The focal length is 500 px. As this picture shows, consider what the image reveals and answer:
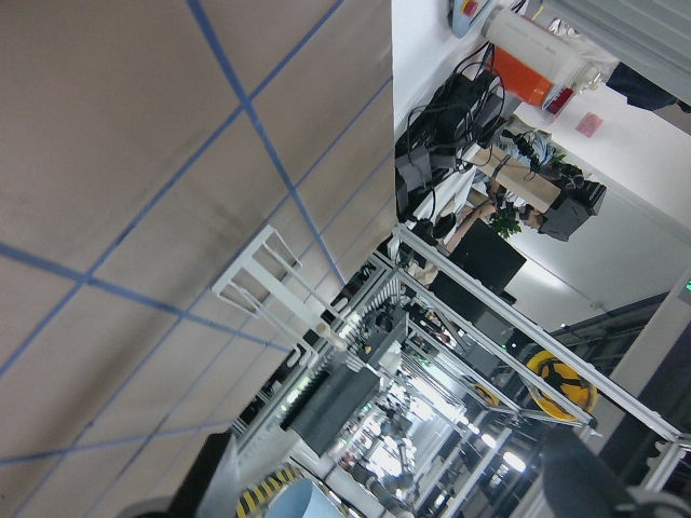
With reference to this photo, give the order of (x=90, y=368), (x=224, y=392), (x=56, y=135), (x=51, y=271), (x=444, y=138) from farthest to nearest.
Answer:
(x=444, y=138) > (x=224, y=392) > (x=90, y=368) > (x=51, y=271) > (x=56, y=135)

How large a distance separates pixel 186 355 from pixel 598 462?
0.794 meters

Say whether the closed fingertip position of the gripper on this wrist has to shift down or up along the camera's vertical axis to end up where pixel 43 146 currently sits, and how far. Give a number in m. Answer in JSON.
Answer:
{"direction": "up", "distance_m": 0.142}

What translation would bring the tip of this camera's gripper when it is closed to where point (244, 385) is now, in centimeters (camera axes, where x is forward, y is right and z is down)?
(110.6, -27.5, 25.8)

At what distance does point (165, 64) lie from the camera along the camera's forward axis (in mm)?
408

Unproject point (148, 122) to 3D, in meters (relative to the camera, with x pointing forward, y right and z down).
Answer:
(0.435, -0.174, -0.120)

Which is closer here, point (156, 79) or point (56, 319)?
point (156, 79)

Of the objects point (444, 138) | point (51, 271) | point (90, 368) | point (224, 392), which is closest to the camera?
point (51, 271)

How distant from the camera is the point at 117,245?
50.9 cm

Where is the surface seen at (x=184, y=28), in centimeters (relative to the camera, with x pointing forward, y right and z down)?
(39.9, -13.1, -18.6)

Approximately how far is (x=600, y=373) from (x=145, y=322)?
3.721 feet

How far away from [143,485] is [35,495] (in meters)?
0.404

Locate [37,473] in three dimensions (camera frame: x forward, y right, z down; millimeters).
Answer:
(684, -427, 292)

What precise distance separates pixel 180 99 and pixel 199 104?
0.025m

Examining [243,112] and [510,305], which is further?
[510,305]

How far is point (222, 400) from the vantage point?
1197 millimetres

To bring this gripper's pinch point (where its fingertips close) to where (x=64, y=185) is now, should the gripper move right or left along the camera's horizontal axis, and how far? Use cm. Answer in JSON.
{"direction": "left", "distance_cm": 24.2}

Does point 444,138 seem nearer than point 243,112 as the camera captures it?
No

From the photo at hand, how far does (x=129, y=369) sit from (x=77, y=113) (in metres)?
0.436

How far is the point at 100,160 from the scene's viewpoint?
0.419 meters

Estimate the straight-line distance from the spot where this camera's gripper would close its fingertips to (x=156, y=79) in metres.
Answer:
0.366

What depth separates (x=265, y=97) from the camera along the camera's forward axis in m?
0.548

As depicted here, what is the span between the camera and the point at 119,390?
0.721 meters

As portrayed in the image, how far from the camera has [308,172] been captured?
758mm

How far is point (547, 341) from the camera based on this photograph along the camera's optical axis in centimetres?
131.7

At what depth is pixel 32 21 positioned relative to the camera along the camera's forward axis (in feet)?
0.997

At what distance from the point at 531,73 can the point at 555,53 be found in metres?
0.142
